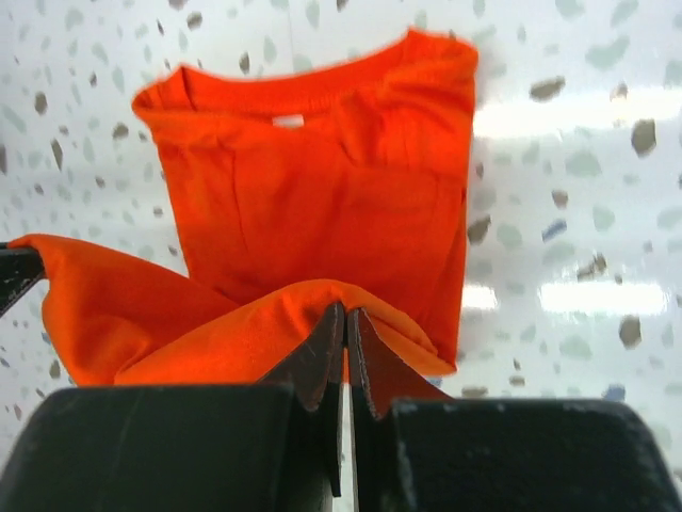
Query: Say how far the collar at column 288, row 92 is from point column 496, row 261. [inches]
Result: About 7.3 inches.
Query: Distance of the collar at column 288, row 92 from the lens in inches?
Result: About 11.5 inches.
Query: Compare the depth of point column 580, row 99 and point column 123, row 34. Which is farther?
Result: Point column 123, row 34.
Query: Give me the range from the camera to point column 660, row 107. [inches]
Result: About 9.1 inches.
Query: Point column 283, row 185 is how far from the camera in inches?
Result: About 11.9 inches.
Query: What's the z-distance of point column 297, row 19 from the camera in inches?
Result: About 11.1 inches.
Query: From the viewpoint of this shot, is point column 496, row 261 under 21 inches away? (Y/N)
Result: Y.
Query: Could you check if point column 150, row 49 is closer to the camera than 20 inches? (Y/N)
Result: Y.
